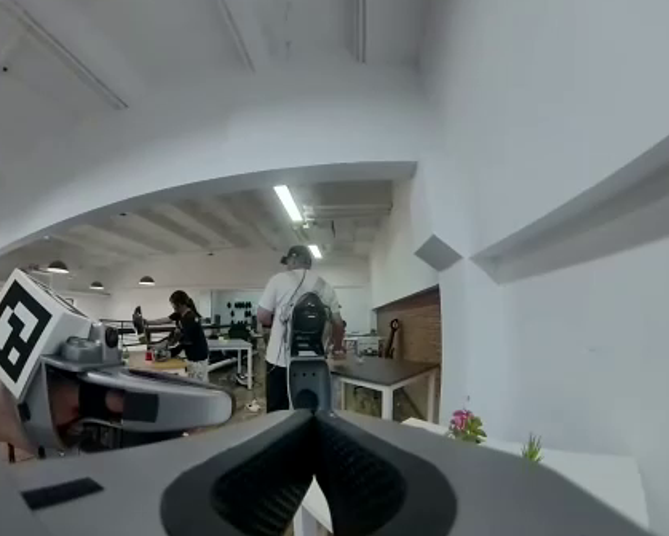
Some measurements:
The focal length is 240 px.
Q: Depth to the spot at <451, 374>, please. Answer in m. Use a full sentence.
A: The spot at <451, 374> has a depth from the camera of 1.30 m.
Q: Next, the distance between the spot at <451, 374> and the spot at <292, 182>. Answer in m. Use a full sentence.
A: Between the spot at <451, 374> and the spot at <292, 182>, the distance is 1.64 m.
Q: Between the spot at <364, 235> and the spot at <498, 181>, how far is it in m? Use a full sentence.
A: The vector from the spot at <498, 181> to the spot at <364, 235> has a length of 4.33 m.
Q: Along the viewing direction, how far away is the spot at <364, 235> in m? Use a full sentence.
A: Looking through the camera, the spot at <364, 235> is about 5.24 m away.
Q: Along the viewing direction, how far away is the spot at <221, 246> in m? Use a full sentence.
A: The scene depth at the spot at <221, 246> is 5.02 m.
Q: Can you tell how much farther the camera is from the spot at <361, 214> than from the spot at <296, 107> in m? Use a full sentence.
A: The range offset of the spot at <361, 214> beyond the spot at <296, 107> is 2.11 m.
